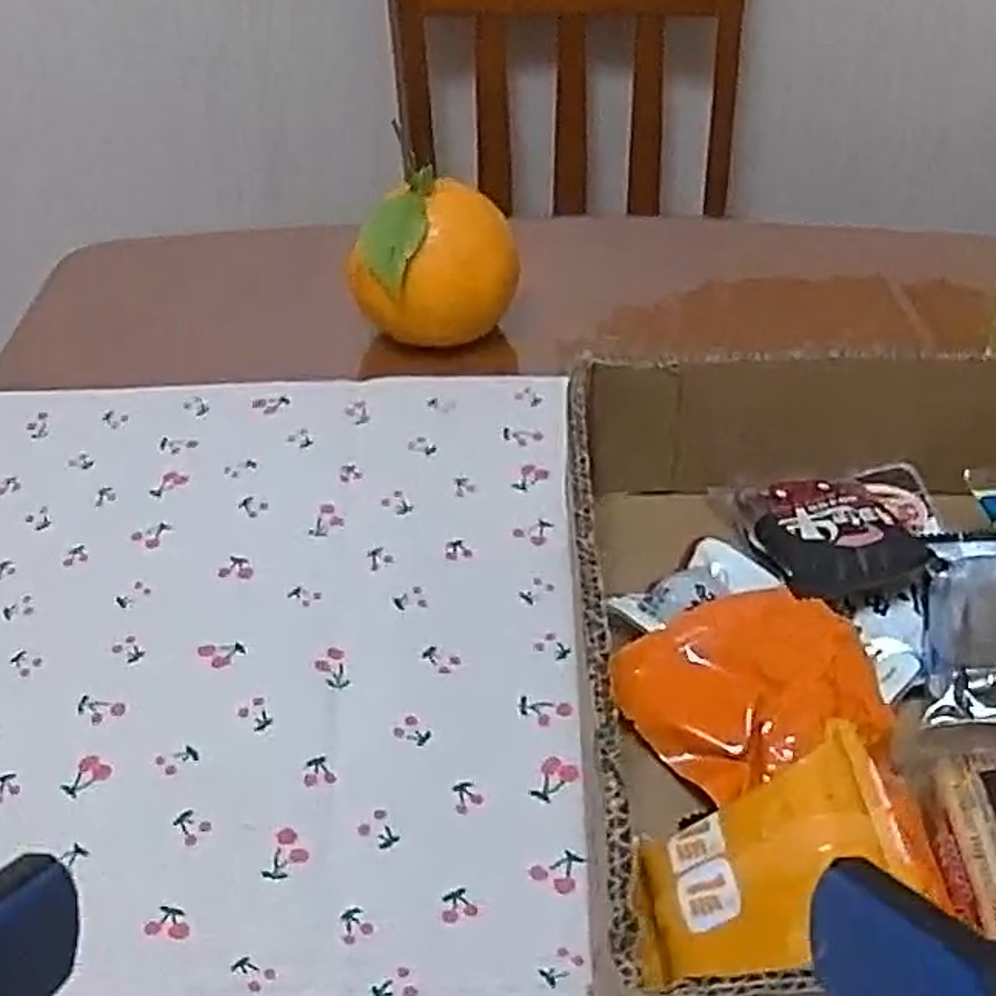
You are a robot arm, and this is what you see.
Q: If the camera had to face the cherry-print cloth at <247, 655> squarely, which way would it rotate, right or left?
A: left
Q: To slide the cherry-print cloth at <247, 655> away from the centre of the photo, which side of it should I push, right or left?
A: right
